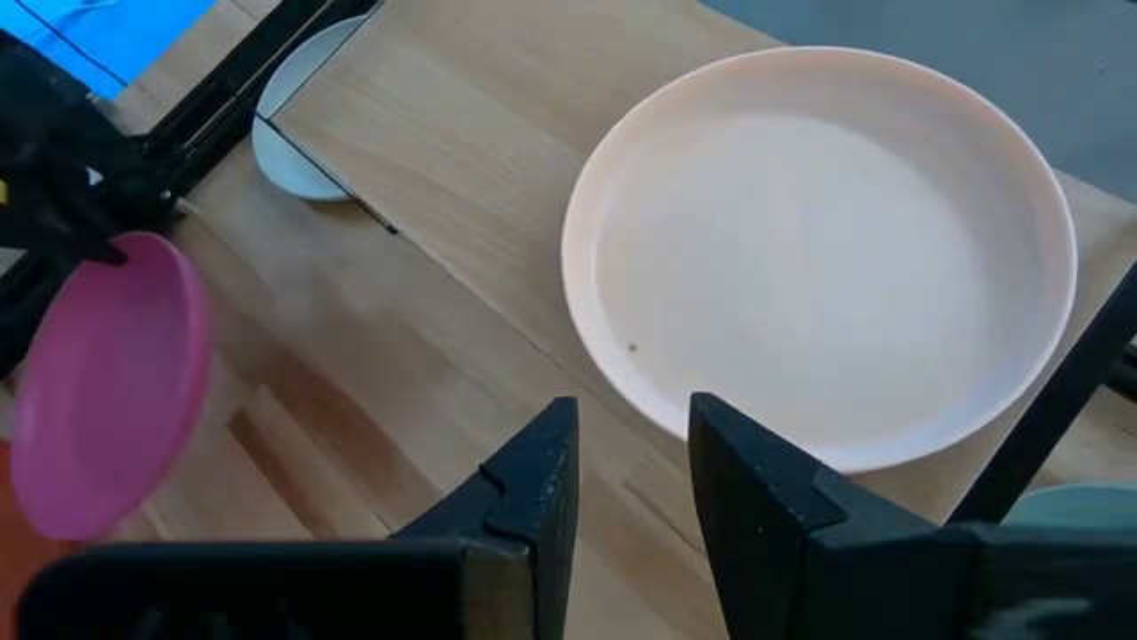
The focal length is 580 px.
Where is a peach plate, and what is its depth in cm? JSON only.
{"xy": [818, 251], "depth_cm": 25.0}
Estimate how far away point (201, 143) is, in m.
0.55
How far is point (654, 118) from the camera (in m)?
0.26
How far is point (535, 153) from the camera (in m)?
0.30
